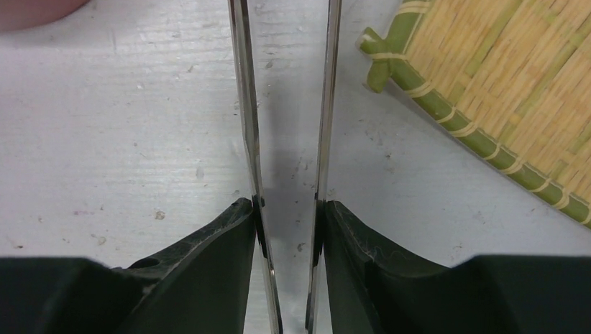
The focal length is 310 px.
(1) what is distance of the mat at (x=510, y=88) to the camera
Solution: 141 millimeters.
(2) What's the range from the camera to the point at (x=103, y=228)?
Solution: 166 millimeters.
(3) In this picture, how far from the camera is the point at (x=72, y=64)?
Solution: 144 millimeters.
